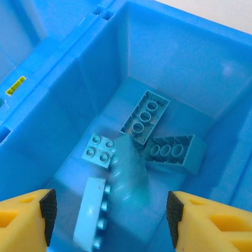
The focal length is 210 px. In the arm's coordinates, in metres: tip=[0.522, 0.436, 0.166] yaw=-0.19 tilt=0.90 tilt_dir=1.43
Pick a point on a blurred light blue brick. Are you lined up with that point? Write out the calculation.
Blurred light blue brick: at (126, 167)
Spot straight below the gripper: (118, 211)
Error right in the picture ≈ 0.009 m
Error up in the picture ≈ 0.042 m
Picture right, in the arm's axes = (cos(yaw), sin(yaw)) = (cos(-0.19), sin(-0.19)) = (0.982, -0.189)
Picture up, in the arm's axes = (-sin(yaw), cos(yaw)) = (0.189, 0.982)
Move = error right * picture right + error up * picture up = 0.009 * (0.982, -0.189) + 0.042 * (0.189, 0.982) = (0.017, 0.040) m
Goal = tip + move = (0.522, 0.436) + (0.017, 0.040) = (0.539, 0.476) m
Length of the move = sqrt(0.017^2 + 0.040^2) = 0.043 m
Lined up (within 0.02 m)? 0.043 >= 0.02, so no
